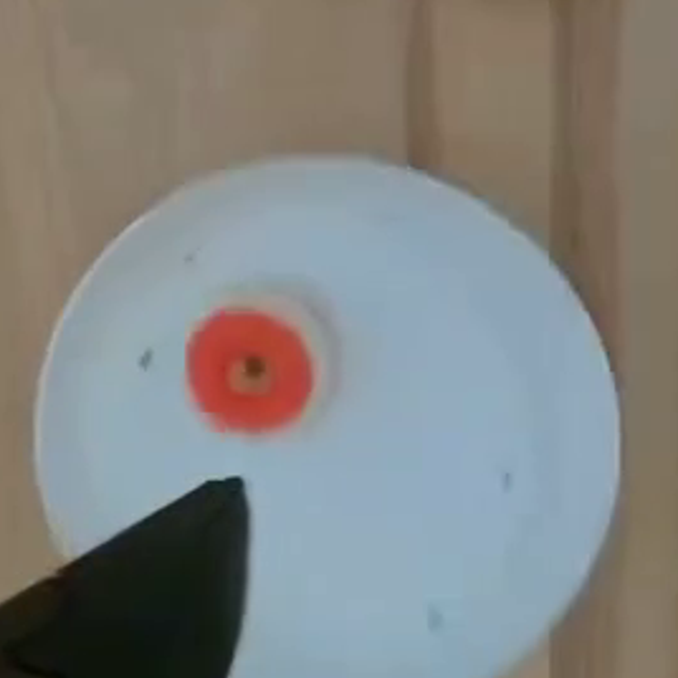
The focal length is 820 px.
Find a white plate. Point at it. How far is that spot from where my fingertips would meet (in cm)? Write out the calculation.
Where the fingertips would meet: pixel (469, 494), depth ~ 11.0 cm
White plate: pixel (461, 547), depth ~ 29.7 cm
Forward = object depth - fingertip depth = 29.7 - 11.0 = 18.7 cm
Right of the fingertips ~ 1.5 cm
Down from the fingertips ~ 5.2 cm
Straight-line distance = sqrt(forward**2 + right**2 + down**2) = sqrt(18.7**2 + 1.5**2 + 5.2**2) = 19.5 cm
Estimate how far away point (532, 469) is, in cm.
28.8
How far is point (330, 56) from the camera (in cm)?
27.0
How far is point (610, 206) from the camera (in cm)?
28.0
